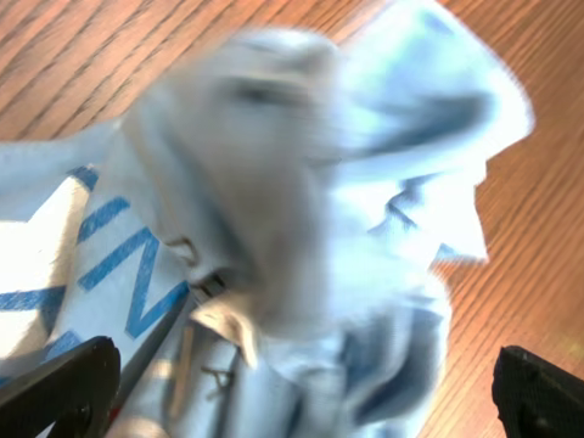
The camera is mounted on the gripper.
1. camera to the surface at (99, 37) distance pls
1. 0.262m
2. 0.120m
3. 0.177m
3. 0.177m
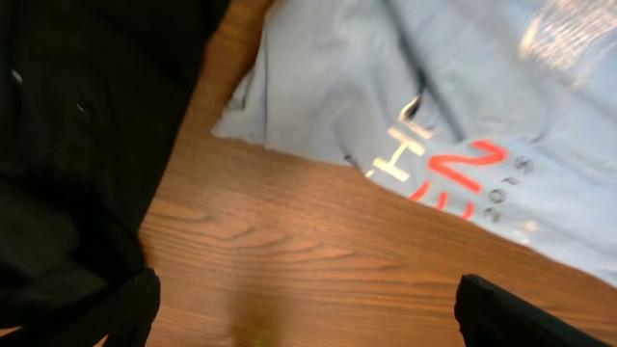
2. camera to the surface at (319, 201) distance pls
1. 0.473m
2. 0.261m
2. 0.261m
